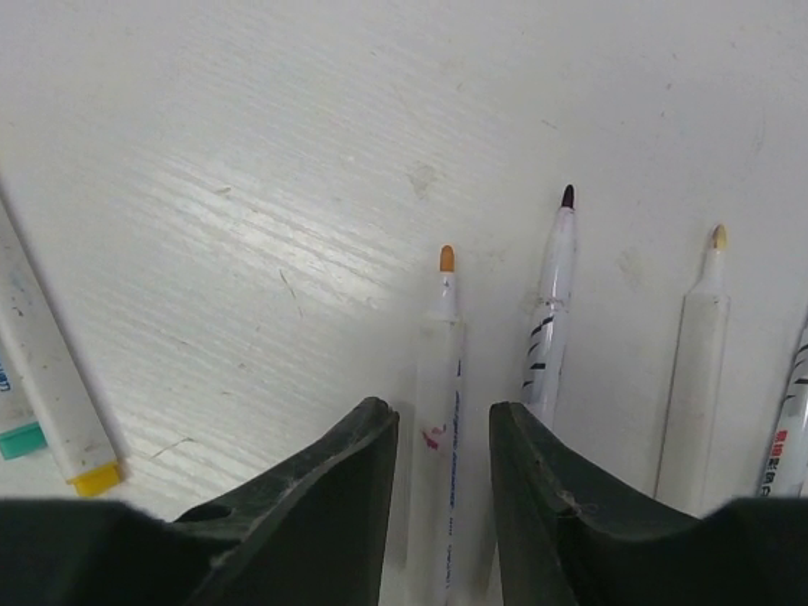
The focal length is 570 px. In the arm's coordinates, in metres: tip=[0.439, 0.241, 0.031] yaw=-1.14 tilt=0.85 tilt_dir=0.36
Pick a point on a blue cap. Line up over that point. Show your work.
Blue cap: at (19, 440)
Going straight down, the gripper lands at: (438, 406)
Offset right in the picture ≈ -0.111 m
Offset up in the picture ≈ -0.009 m
Picture right, in the arm's axes = (cos(yaw), sin(yaw)) = (cos(-1.14), sin(-1.14)) = (0.418, -0.909)
Picture up, in the arm's axes = (-sin(yaw), cos(yaw)) = (0.909, 0.418)
Move = offset right · picture right + offset up · picture up = -0.111 · (0.418, -0.909) + (-0.009) · (0.909, 0.418) = (-0.055, 0.097) m
Target = tip + move = (0.439, 0.241) + (-0.055, 0.097) = (0.384, 0.338) m
Length of the move = √((-0.055)² + 0.097²) = 0.112 m
Lined up already (within 0.02 m)? 0.112 ≥ 0.02, so no
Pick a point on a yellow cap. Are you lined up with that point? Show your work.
Yellow cap: at (100, 479)
Going straight down, the gripper lands at: (438, 406)
Offset right in the picture ≈ -0.091 m
Offset up in the picture ≈ -0.019 m
Picture right, in the arm's axes = (cos(yaw), sin(yaw)) = (cos(-1.14), sin(-1.14)) = (0.418, -0.909)
Picture up, in the arm's axes = (-sin(yaw), cos(yaw)) = (0.909, 0.418)
Move = offset right · picture right + offset up · picture up = -0.091 · (0.418, -0.909) + (-0.019) · (0.909, 0.418) = (-0.055, 0.075) m
Target = tip + move = (0.439, 0.241) + (-0.055, 0.075) = (0.384, 0.316) m
Length of the move = √((-0.055)² + 0.075²) = 0.093 m
Lined up (within 0.02 m)? 0.093 ≥ 0.02, so no
